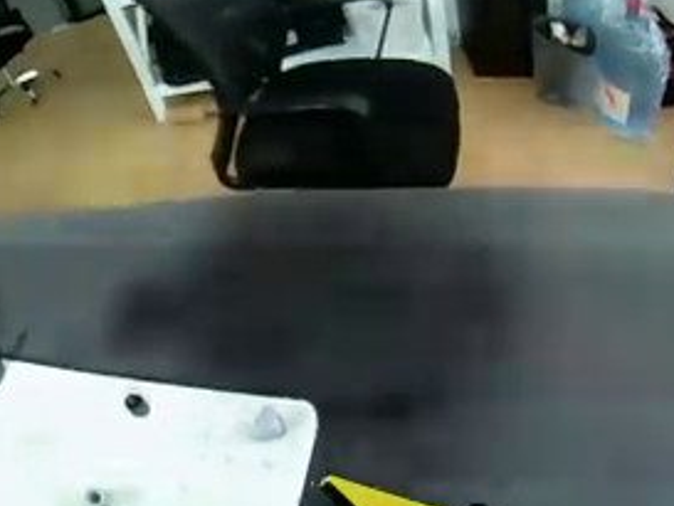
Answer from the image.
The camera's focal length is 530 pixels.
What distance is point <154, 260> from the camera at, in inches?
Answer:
14.6 in
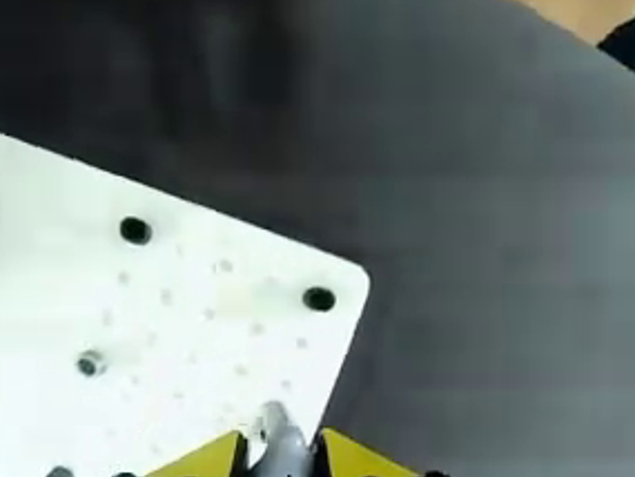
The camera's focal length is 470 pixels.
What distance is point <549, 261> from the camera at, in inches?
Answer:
8.9 in
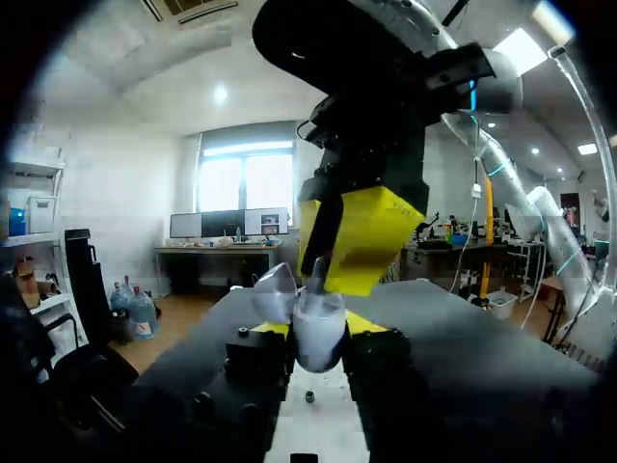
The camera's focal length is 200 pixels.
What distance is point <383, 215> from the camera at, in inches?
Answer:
2.4 in
